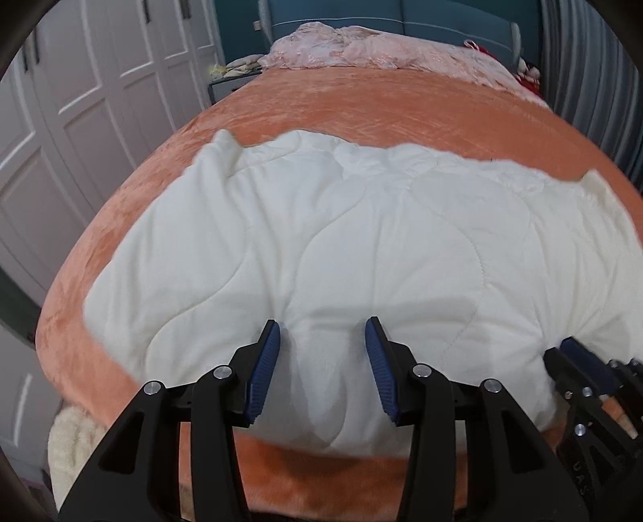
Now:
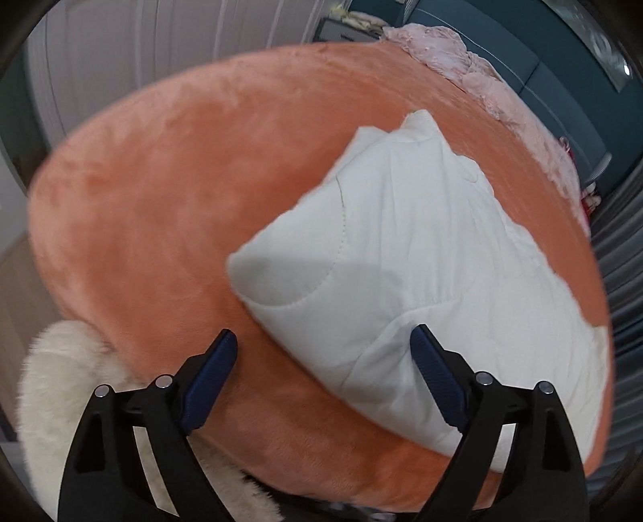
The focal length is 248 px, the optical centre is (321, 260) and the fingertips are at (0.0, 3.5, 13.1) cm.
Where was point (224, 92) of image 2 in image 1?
[115, 220]
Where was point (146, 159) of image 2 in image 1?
[79, 295]
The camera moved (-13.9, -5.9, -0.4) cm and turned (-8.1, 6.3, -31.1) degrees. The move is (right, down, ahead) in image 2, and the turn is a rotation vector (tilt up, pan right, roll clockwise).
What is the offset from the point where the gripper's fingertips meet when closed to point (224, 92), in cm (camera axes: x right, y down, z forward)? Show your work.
In image 1: (115, 220)
Lens distortion: too large to triangulate
Estimated depth ≈ 22.1 cm
Right of the camera ≈ -11.1 cm
Down from the camera ≈ -19.3 cm
From the fingertips = (right, down, depth) - fingertips = (-11.1, -19.3, 22.1) - (0.0, 3.5, 13.1) = (-11.1, -22.8, 9.0) cm
Is that point where the fingertips would close? no
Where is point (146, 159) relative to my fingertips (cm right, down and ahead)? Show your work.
In image 1: (79, 295)
Lens distortion: too large to triangulate
Estimated depth ≈ 14.9 cm
Right of the camera ≈ -13.9 cm
Down from the camera ≈ -8.0 cm
From the fingertips = (right, down, depth) - fingertips = (-13.9, -8.0, 14.9) - (0.0, 3.5, 13.1) = (-13.9, -11.5, 1.8) cm
Is that point where the fingertips would close? no
